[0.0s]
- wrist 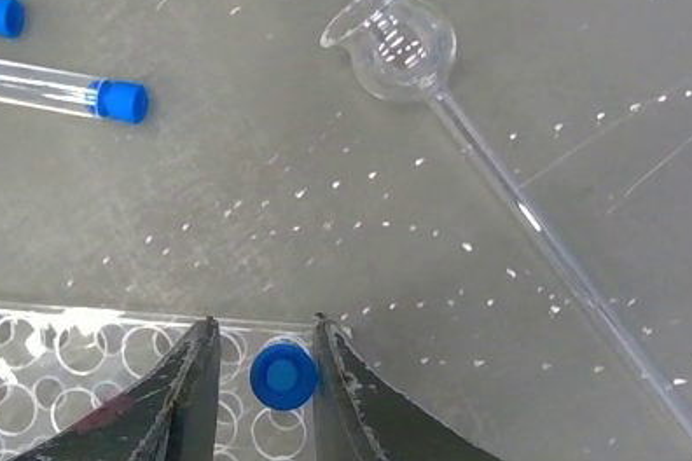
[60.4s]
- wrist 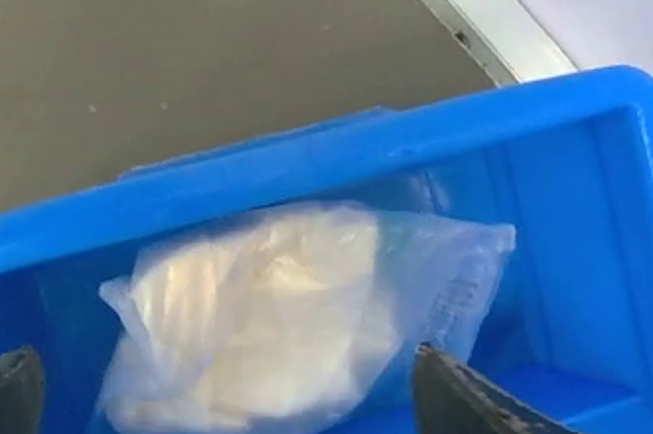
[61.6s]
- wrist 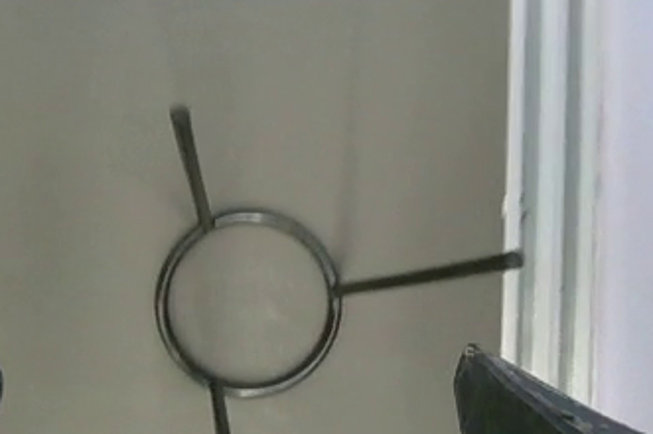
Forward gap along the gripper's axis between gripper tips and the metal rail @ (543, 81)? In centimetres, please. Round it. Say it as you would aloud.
Twenty-three centimetres.
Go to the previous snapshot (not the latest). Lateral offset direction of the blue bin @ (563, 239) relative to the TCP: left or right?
Right.
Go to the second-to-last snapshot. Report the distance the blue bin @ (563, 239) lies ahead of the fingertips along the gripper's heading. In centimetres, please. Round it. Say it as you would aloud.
Eight centimetres.
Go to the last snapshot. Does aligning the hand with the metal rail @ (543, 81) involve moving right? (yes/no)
Yes.
